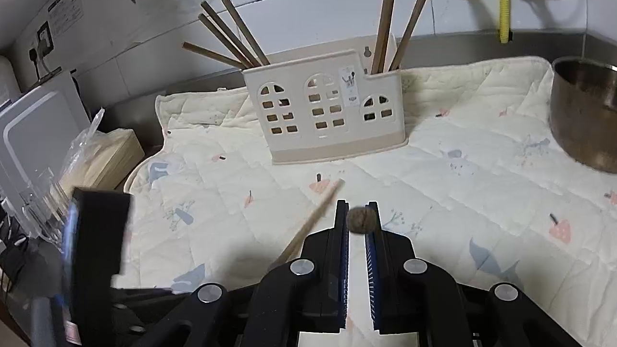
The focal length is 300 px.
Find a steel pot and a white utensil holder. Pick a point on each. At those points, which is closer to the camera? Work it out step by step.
Steel pot: at (603, 137), depth ≈ 24.5 cm
White utensil holder: at (317, 111), depth ≈ 36.7 cm
Depths: 24.5 < 36.7
Answer: steel pot
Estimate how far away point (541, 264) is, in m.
0.198
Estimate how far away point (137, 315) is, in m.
0.111
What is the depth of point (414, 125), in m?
0.439
